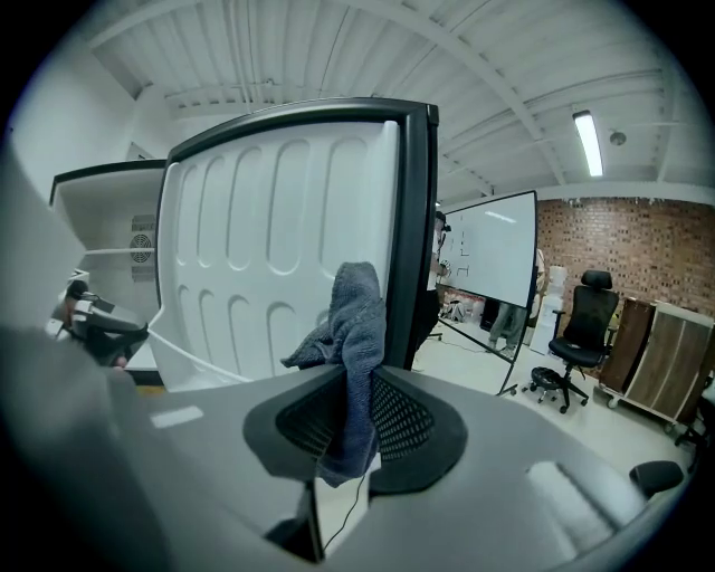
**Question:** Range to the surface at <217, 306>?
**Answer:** 17.6 cm

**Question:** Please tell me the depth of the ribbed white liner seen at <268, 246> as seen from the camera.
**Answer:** 15.5 cm

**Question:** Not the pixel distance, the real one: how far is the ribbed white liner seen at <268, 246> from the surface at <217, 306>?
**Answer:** 11.5 cm

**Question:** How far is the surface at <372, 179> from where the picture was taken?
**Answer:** 13.3 cm

